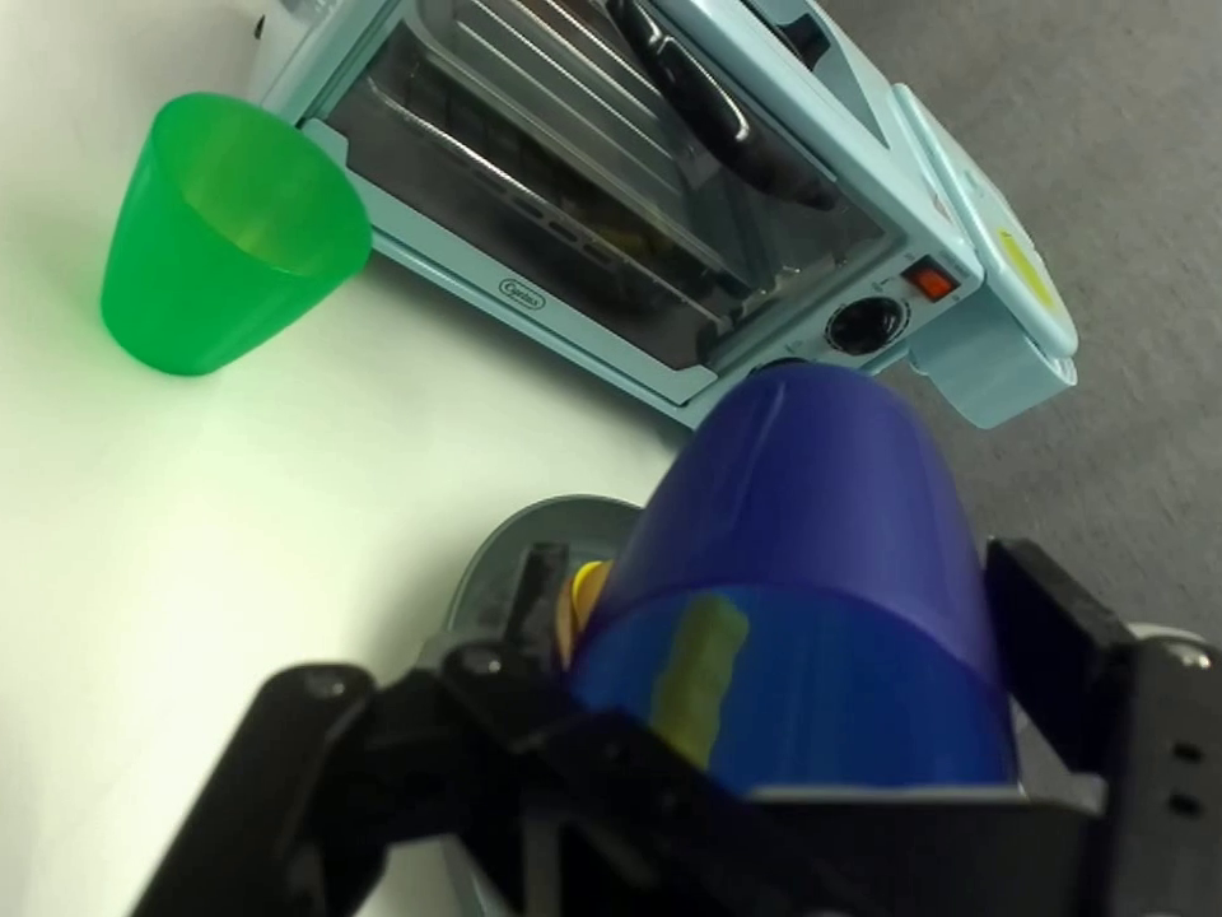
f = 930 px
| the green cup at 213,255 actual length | 9.9 centimeters |
